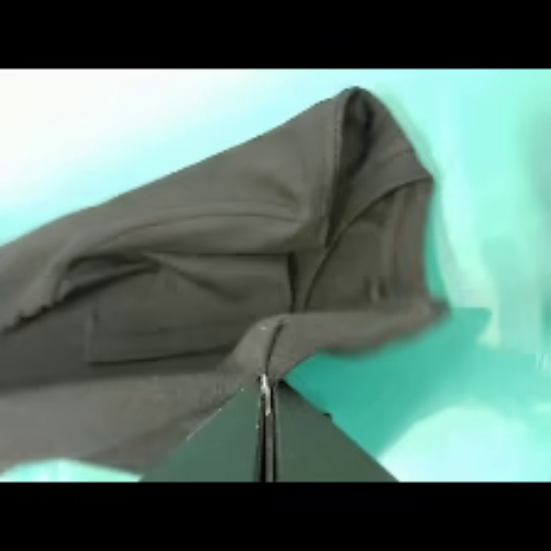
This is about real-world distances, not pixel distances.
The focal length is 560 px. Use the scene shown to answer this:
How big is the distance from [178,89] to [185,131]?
0.109 feet

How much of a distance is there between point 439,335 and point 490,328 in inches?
1.08

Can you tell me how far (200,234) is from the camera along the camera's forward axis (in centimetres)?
36.7

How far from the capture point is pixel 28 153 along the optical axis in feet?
1.559

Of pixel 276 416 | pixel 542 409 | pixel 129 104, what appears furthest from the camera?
pixel 129 104

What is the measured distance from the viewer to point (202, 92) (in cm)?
40.3

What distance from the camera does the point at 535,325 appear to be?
0.303m

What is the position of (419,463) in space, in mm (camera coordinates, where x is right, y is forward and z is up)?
(104, 325, -91)

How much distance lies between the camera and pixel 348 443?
0.390 feet

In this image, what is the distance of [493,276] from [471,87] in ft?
0.362

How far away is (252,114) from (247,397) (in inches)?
11.11

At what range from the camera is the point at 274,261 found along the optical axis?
0.361m

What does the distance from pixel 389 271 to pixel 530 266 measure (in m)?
0.074

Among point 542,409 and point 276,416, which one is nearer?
point 276,416

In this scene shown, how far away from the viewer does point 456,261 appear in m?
0.323

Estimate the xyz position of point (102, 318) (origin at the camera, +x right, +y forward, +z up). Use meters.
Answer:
(-0.096, 0.393, -0.009)

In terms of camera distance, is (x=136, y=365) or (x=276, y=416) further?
(x=136, y=365)

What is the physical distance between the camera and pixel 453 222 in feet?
1.064

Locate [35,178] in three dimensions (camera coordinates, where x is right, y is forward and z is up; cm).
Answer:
(-17.0, 47.0, 10.6)

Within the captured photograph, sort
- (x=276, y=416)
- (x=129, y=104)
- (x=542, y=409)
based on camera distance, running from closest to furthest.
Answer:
(x=276, y=416) < (x=542, y=409) < (x=129, y=104)

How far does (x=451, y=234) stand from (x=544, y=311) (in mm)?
64

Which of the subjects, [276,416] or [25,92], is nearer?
[276,416]

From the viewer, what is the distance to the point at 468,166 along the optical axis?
1.058 ft
